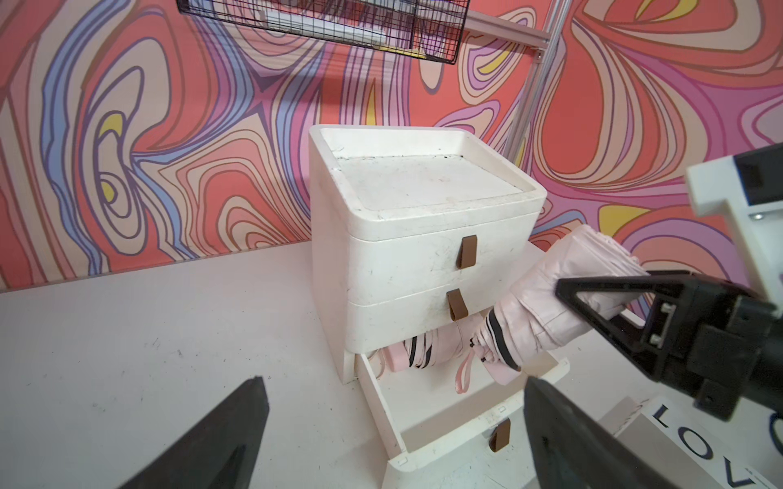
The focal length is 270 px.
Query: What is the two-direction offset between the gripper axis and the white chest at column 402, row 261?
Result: You'd move 9 millimeters to the right and 52 millimeters down.
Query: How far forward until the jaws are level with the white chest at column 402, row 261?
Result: 171 millimeters from the fingertips.
